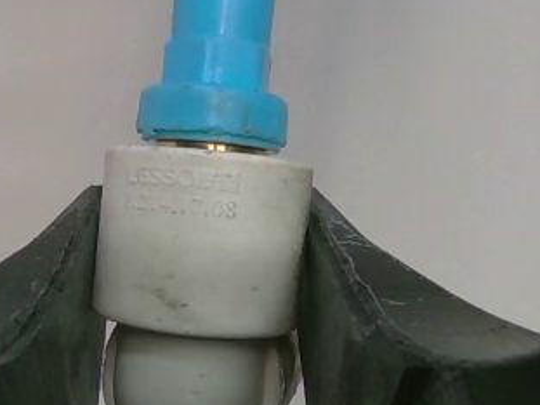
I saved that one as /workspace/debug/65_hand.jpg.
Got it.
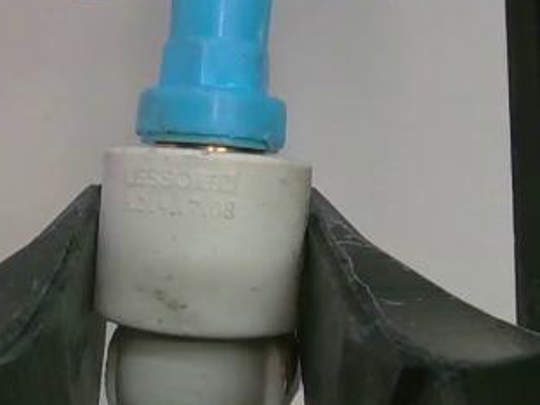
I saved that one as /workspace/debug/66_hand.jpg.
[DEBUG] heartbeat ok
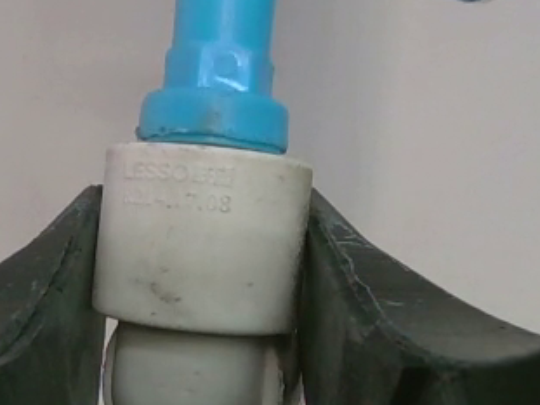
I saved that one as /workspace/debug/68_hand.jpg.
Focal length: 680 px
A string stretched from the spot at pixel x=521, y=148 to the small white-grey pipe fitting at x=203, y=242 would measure 29 cm.
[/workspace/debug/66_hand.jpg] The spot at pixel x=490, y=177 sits 35 cm from the camera.
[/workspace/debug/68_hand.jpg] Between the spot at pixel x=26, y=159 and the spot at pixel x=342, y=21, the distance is 28 cm.
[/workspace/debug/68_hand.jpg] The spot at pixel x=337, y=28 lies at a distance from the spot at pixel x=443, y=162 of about 11 cm.
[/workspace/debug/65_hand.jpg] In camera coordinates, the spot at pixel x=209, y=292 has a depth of 11 cm.
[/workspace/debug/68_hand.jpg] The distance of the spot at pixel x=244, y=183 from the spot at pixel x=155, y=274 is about 2 cm.
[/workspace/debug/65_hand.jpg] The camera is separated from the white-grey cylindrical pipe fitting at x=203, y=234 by 11 cm.
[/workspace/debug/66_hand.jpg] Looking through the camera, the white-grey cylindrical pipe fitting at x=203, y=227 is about 11 cm away.
